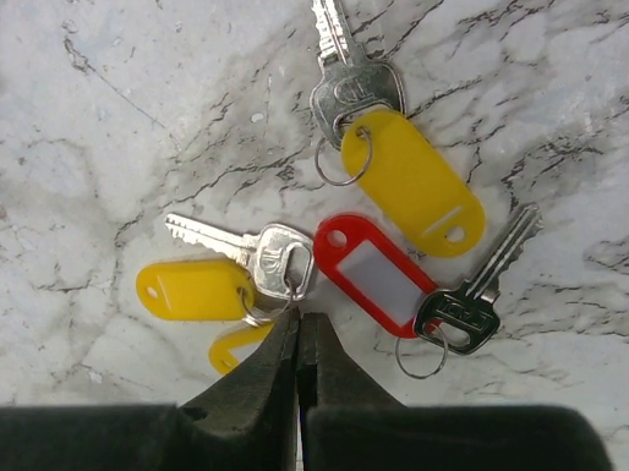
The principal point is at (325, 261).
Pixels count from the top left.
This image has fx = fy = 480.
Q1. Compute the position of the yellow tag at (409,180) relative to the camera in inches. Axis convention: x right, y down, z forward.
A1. [0.9, -0.9, 5.2]

